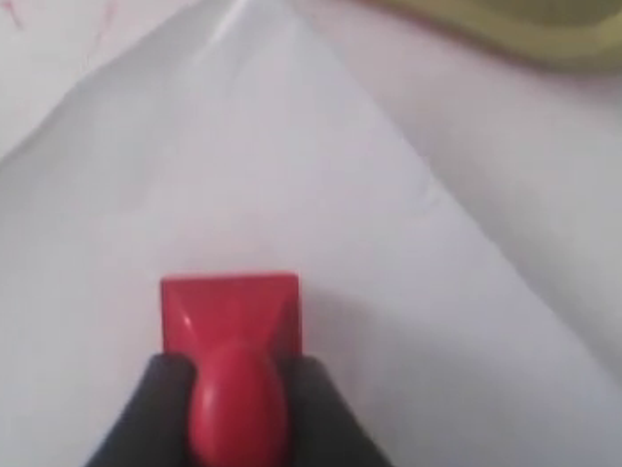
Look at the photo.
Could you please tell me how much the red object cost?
Sorry, I can't tell its price from a photo.
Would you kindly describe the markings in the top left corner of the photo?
Faint reddish streaks
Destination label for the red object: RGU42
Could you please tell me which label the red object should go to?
RGU42
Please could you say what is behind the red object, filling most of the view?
A white sheet, like paper
Depth of the red stamp located at (231,332) from the viewer? Answer in cm. Reply in plain English.
Along the camera's viewing axis, the red stamp located at (231,332) is 11.4 cm out.
